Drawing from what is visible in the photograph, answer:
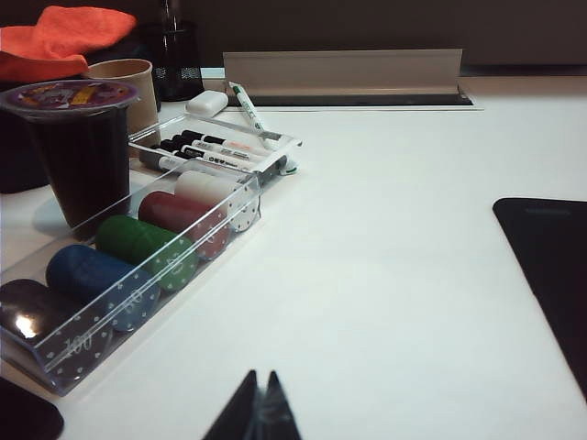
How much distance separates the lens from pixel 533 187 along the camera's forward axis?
40.2 cm

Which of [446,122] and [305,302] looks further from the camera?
[446,122]

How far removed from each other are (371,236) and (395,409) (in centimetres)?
15.1

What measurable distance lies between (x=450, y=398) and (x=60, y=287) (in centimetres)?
24.1

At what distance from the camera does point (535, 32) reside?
635 mm

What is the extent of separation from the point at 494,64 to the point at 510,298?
20.49 inches

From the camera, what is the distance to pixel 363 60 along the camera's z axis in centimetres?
63.6

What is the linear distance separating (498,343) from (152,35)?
0.568 meters

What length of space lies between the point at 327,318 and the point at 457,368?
0.082 m

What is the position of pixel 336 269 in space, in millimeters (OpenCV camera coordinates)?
(26, 36, 314)

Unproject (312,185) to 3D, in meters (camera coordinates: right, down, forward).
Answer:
(0.011, -0.036, 0.417)

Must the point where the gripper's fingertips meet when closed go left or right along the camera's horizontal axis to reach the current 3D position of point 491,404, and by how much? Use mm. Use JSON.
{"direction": "right", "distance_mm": 111}

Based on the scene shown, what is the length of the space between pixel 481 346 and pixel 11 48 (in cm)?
56.4

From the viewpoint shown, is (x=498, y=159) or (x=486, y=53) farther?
(x=486, y=53)

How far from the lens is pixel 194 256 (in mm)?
298

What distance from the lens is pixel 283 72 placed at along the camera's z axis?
0.653 meters

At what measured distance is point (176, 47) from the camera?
59.3cm

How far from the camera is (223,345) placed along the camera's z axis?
0.258m

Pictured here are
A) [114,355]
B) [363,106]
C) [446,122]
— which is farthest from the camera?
[363,106]

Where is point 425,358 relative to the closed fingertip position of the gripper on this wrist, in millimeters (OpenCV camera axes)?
(83, 44, 152)

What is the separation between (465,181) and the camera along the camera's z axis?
0.416 metres

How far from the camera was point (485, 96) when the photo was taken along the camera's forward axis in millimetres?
608

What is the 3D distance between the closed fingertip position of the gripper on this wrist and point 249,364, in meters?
0.160

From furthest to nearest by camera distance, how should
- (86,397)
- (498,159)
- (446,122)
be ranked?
1. (446,122)
2. (498,159)
3. (86,397)

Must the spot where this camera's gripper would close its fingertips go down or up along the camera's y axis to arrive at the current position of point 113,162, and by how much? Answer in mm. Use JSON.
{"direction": "up", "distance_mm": 83}

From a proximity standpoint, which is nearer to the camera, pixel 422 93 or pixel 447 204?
pixel 447 204

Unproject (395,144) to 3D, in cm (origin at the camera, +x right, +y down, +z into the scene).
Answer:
(11.1, -9.0, 48.9)
